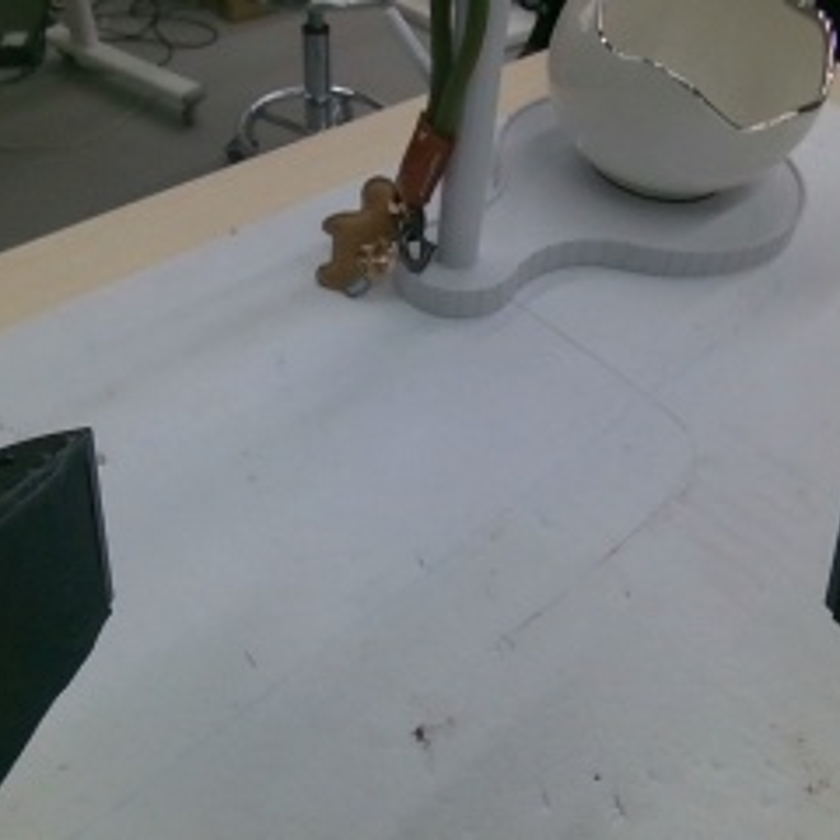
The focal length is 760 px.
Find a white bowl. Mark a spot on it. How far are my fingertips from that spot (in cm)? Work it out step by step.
Where the fingertips would meet: pixel (461, 462), depth ≈ 11.2 cm
White bowl: pixel (642, 99), depth ≈ 33.4 cm
Forward = object depth - fingertip depth = 33.4 - 11.2 = 22.2 cm
Right of the fingertips ≈ 10.1 cm
Down from the fingertips ≈ -14.7 cm
Distance = sqrt(forward^2 + right^2 + down^2) = sqrt(22.2^2 + 10.1^2 + (-14.7)^2) = 28.5 cm
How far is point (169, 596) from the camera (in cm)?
24.8
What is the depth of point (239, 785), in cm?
21.1
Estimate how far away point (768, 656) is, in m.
0.243
